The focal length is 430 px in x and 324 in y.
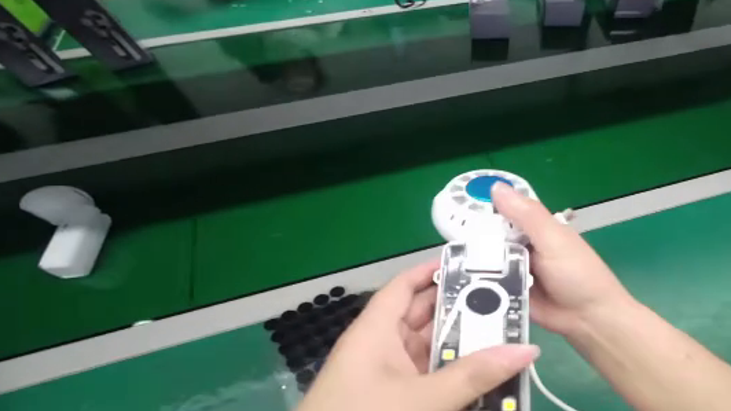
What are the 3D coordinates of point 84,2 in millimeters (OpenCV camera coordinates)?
(-438, -444, 855)

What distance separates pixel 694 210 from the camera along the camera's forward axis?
46.9 cm

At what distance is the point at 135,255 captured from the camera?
0.637 metres

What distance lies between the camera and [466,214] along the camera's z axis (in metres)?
0.226

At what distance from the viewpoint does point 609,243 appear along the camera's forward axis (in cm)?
47.1

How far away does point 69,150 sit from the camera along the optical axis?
30.78 inches

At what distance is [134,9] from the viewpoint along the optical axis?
140.1 centimetres

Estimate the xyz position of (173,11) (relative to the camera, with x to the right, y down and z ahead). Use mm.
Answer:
(-509, -725, 1395)

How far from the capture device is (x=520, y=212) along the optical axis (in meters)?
0.210

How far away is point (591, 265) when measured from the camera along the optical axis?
0.209m

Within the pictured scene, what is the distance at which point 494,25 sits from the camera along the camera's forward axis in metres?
0.829

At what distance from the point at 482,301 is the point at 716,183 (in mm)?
530

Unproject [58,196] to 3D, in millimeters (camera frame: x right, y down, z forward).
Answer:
(-363, -15, 662)
